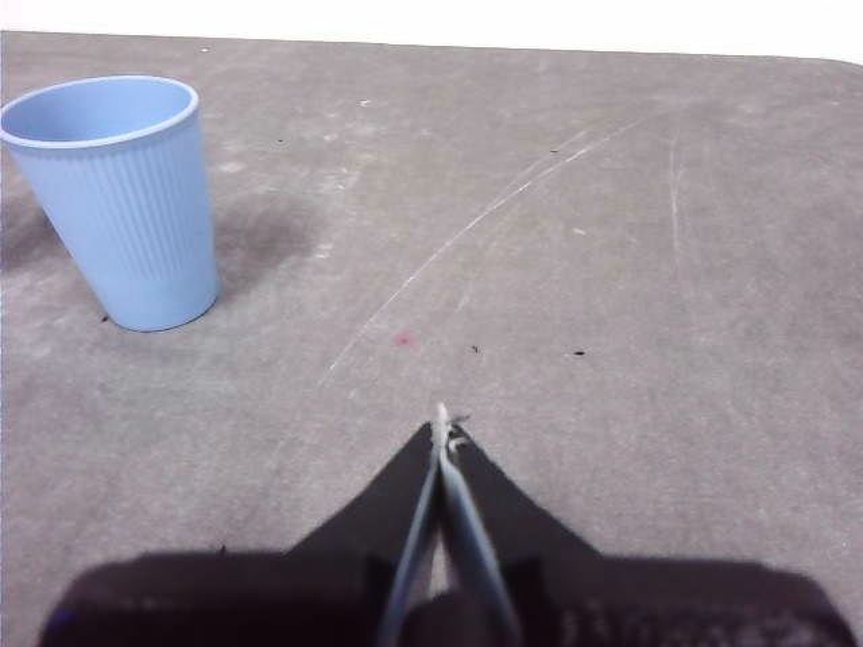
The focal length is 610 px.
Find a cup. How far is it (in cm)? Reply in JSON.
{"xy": [105, 148], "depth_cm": 23.5}
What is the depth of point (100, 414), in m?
0.27
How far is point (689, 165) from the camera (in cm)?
46.7
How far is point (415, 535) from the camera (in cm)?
9.2
